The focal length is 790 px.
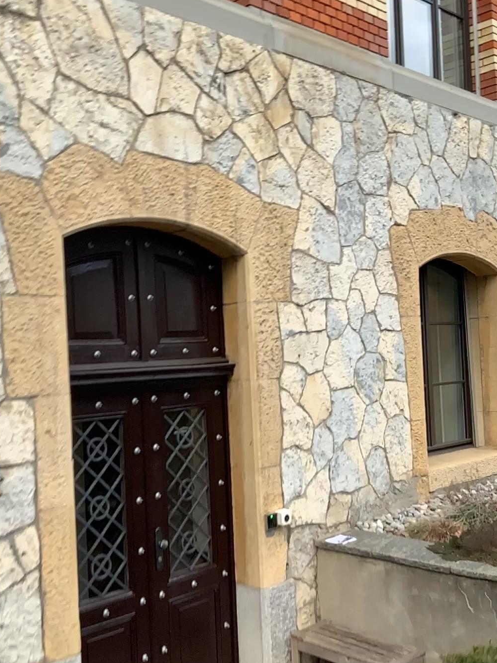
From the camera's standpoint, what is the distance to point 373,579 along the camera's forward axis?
4.96 meters

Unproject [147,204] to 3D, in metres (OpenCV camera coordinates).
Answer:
(-0.57, -0.72, 4.48)

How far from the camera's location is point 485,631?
4371 mm

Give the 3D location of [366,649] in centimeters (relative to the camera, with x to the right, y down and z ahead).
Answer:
(72, 195, 478)

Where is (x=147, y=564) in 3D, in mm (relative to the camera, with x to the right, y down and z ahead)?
(-606, 1397, 4718)

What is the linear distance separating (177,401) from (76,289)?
102 cm

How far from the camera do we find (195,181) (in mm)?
4725

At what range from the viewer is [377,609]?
16.2ft

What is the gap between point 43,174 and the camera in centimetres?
401

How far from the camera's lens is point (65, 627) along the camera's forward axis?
403 cm

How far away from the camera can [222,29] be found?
4.90 meters

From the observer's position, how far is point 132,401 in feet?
15.3

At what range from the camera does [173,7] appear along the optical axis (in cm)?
460
